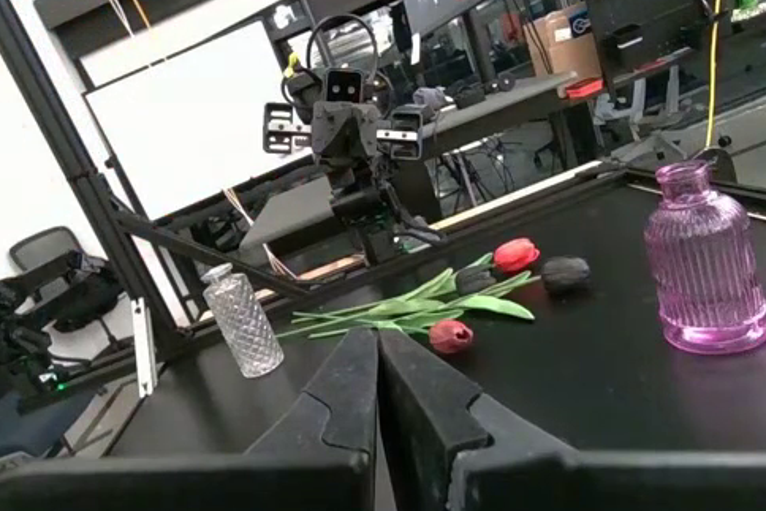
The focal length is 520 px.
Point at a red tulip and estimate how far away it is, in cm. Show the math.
Location: (450, 337)
Edges: (429, 336), (472, 336)
Size in the image = 472 - 429 = 43 px
True size ≈ 3.8 cm
Distance from the camera = focal length · true size / size in the image = 520 · 3.8 / 43 = 46.0 cm
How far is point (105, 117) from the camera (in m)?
3.26
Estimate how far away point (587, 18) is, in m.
2.19
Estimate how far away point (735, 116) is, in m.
3.68
